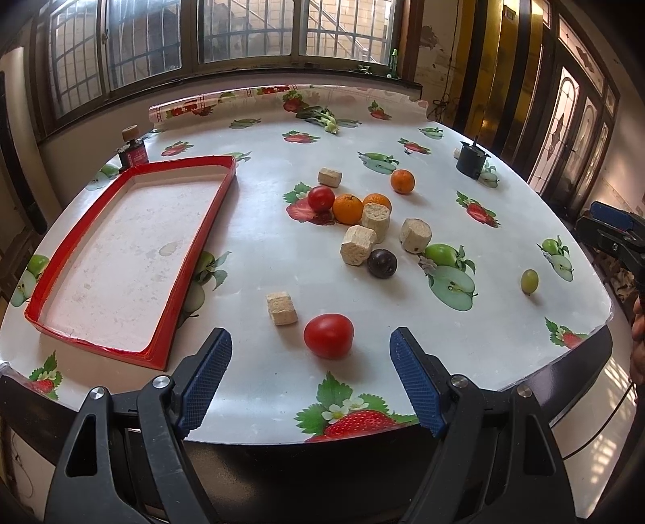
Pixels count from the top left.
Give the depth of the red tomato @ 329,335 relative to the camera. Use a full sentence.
The z-distance from the camera to the red tomato @ 329,335 is 15.6 cm.
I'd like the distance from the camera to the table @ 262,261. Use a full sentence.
The picture puts the table @ 262,261 at a depth of 23.0 cm.
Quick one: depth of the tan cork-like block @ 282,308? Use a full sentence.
The tan cork-like block @ 282,308 appears at a camera distance of 17.4 cm.
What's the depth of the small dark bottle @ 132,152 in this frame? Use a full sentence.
Along the camera's viewing axis, the small dark bottle @ 132,152 is 33.9 cm out.
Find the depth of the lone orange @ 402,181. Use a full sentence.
In camera coordinates, the lone orange @ 402,181 has a depth of 31.6 cm.
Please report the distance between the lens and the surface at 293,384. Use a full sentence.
From the viewpoint of this photo, the surface at 293,384 is 15.5 cm away.
